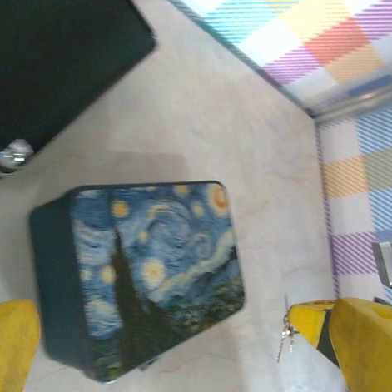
Q: What depth does the camera see the key near (285,330) at?
A: 0.316 metres
Q: By how much, and which way, is the key near (285,330) off to the side of the gripper?
A: 0.101 metres to the right
Q: In the robot's wrist image, does the tool tip move up or down to aim at the key near (285,330)?
A: down
